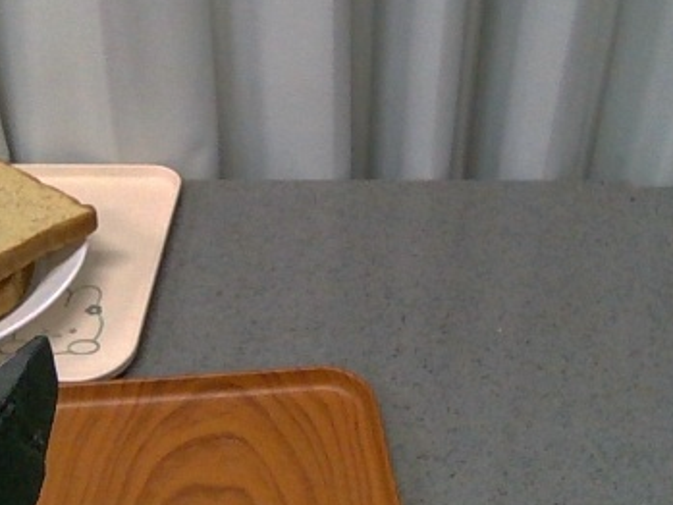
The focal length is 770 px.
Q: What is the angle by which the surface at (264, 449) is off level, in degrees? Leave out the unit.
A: 1
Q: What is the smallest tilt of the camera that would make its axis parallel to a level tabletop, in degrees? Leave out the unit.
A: 35
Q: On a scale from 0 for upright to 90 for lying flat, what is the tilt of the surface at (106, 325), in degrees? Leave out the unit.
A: 90
